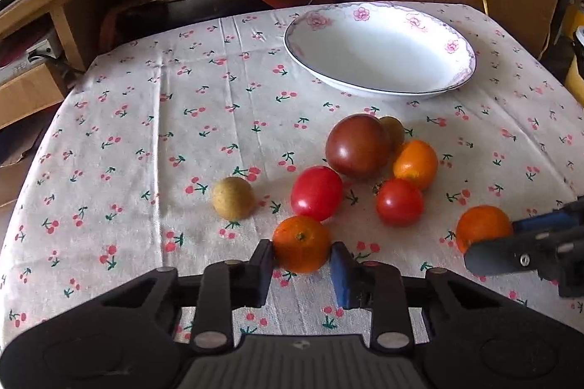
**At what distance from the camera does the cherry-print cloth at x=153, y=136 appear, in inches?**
9.2 inches

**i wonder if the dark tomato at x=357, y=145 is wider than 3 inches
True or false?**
false

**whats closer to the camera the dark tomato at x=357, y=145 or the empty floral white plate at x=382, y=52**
the dark tomato

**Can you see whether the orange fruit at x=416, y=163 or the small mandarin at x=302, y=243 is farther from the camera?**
the orange fruit

